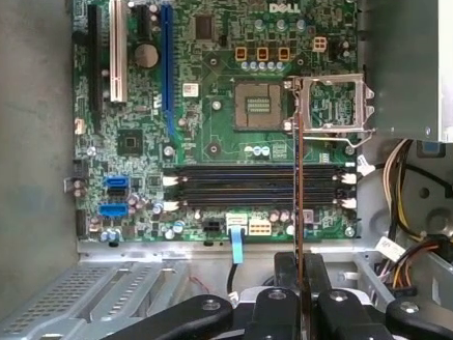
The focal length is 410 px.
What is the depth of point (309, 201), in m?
0.353
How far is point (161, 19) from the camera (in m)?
0.342
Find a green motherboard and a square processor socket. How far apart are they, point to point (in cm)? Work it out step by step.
Green motherboard: pixel (218, 46), depth ≈ 35.0 cm
Square processor socket: pixel (259, 109), depth ≈ 35.3 cm
Gap across the image ≈ 6.5 cm
Depth gap = 35.3 - 35.0 = 0.3 cm
Straight-line distance = sqrt(gap across the image^2 + depth gap^2) = sqrt(6.5^2 + 0.3^2) = 6.5 cm
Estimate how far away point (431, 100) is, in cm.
22.3
